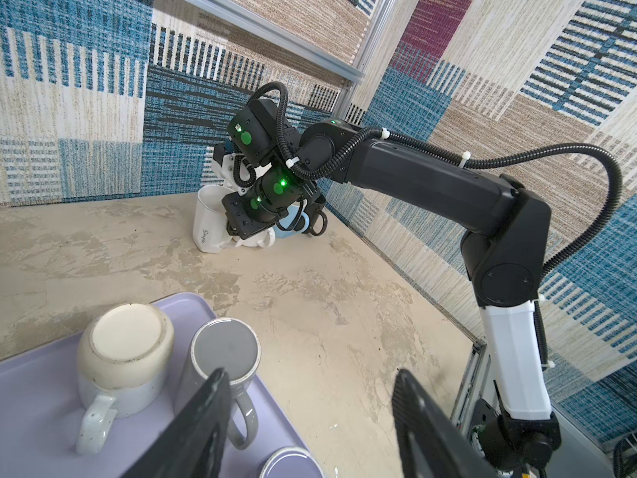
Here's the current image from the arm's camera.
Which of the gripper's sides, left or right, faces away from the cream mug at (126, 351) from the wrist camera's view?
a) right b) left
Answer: a
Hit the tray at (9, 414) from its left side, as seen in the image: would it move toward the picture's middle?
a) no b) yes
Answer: b
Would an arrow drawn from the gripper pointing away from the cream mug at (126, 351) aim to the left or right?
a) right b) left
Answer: a
